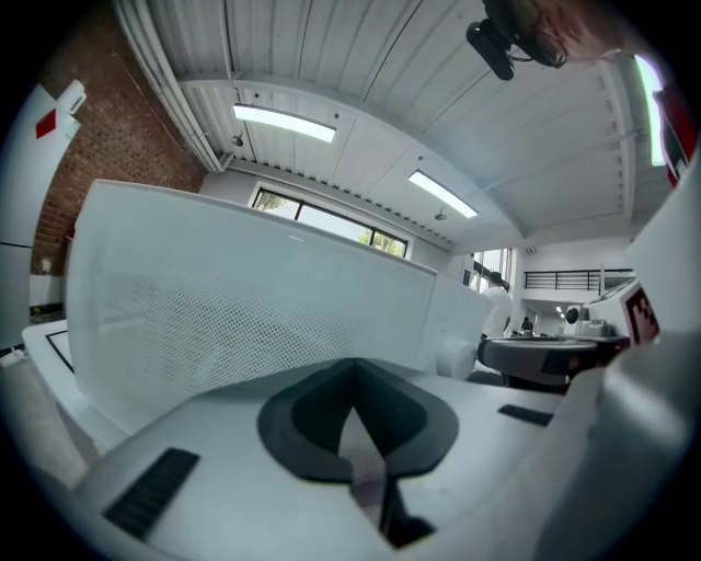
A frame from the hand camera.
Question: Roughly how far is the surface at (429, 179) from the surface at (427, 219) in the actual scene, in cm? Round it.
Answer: 168

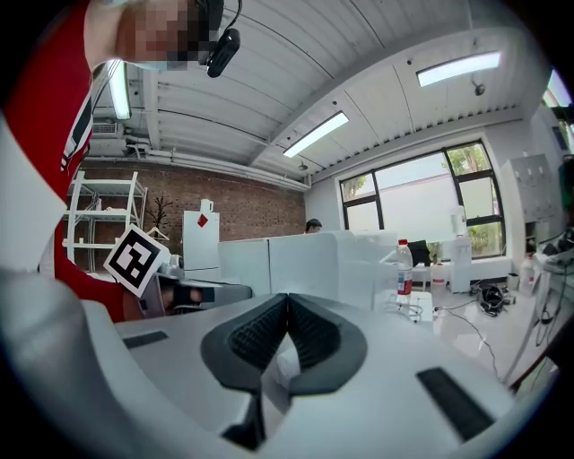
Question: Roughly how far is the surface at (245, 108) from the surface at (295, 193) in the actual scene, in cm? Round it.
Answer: 244

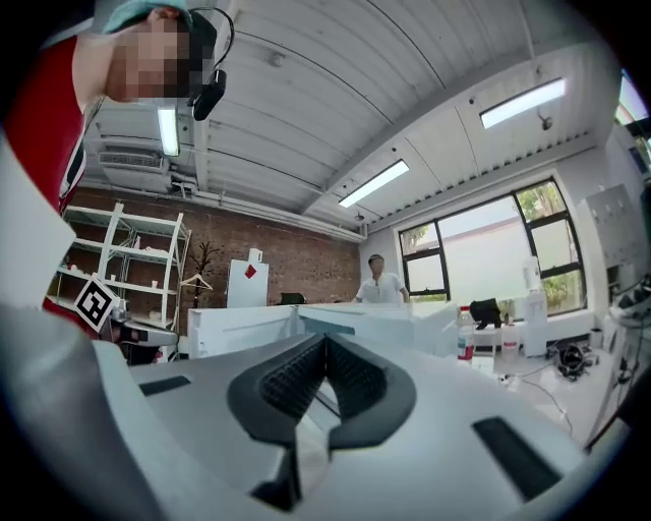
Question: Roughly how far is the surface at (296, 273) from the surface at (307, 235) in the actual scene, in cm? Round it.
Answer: 84

